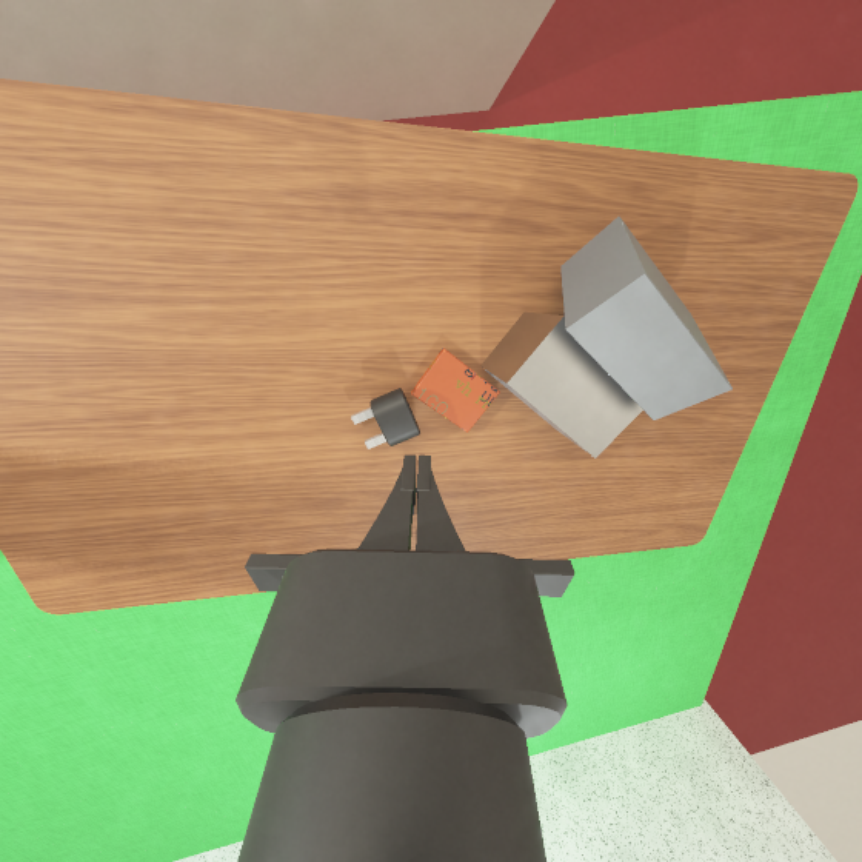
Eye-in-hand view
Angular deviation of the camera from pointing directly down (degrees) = 24°
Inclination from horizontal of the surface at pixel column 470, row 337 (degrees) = 0°
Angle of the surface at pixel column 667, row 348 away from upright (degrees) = 55°
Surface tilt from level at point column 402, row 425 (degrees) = 1°
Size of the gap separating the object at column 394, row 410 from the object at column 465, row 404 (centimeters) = 0.5 centimetres
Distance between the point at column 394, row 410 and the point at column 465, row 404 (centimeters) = 5.8 centimetres
